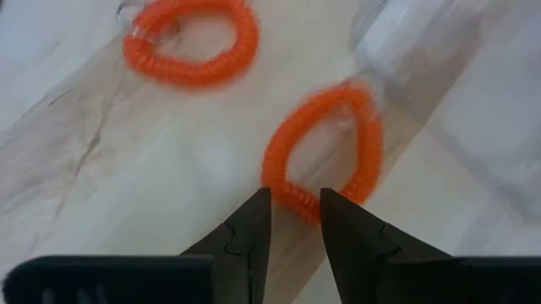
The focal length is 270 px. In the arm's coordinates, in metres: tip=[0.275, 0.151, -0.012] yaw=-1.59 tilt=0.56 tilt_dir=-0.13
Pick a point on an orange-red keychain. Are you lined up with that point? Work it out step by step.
Orange-red keychain: pixel (322, 154)
Spot straight below the gripper: (297, 202)
Gap right in the picture ~ 0.011 m
Gap up in the picture ~ 0.019 m
Picture right, in the arm's axes = (cos(yaw), sin(yaw)) = (cos(-1.59), sin(-1.59)) = (-0.019, -1.000)
Picture up, in the arm's axes = (-sin(yaw), cos(yaw)) = (1.000, -0.019)
Move = gap right * picture right + gap up * picture up = 0.011 * (-0.019, -1.000) + 0.019 * (1.000, -0.019) = (0.019, -0.011) m
Goal = tip + move = (0.275, 0.151) + (0.019, -0.011) = (0.294, 0.140) m
Distance to move = sqrt(0.019**2 + (-0.011)**2) = 0.022 m
Lined up (within 0.02 m)? 0.022 >= 0.02, so no
